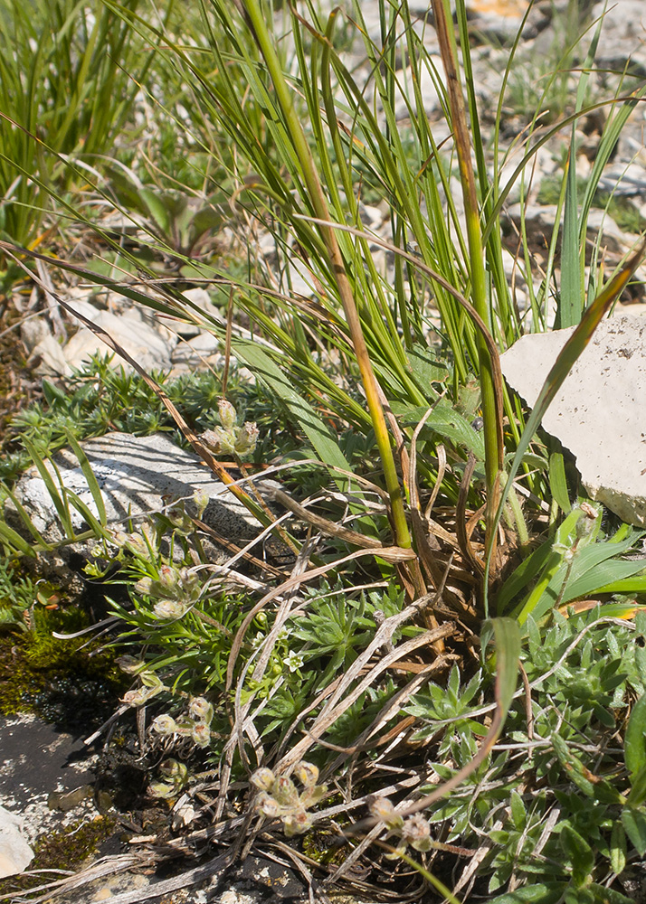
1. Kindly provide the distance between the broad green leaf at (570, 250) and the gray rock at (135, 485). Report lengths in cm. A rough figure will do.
about 18 cm
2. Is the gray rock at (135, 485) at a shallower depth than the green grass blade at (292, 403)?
no
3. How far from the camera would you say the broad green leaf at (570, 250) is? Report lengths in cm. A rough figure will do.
about 31 cm
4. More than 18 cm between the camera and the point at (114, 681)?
yes
